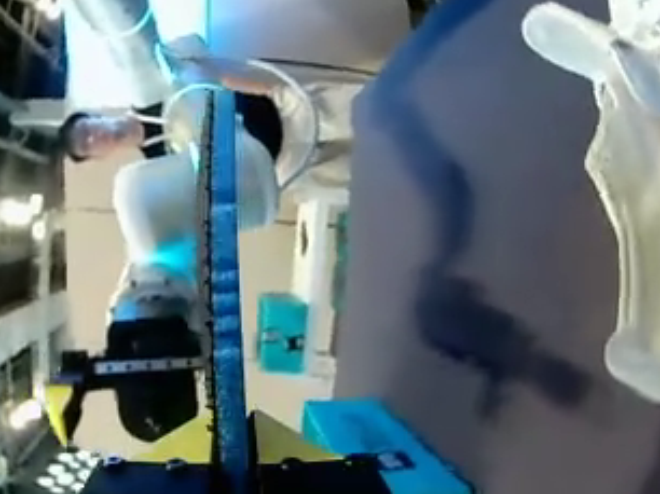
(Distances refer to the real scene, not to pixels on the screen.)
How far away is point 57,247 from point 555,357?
709.6cm

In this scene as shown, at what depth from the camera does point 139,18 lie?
1.650ft

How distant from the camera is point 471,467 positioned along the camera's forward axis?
0.478 meters

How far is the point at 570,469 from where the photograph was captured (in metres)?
0.327

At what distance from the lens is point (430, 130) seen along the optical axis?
0.680 meters

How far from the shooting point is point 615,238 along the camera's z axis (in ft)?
1.055

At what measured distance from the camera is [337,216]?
1866 mm

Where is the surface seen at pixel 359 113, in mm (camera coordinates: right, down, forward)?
(76, -312, 1046)

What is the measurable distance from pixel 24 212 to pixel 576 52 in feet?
22.351

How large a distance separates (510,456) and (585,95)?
35.1cm

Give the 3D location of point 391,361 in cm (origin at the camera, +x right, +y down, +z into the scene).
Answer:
(11.0, 19.4, 76.6)

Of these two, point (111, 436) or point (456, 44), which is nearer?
point (456, 44)

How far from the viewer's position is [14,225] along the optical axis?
5190mm

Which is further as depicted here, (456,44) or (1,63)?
(1,63)

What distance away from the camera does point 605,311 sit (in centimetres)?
32.7

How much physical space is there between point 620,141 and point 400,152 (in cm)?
59.5

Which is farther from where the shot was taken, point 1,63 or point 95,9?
point 1,63

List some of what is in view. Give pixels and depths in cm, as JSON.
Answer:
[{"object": "insole", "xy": [225, 292], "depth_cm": 9.8}]
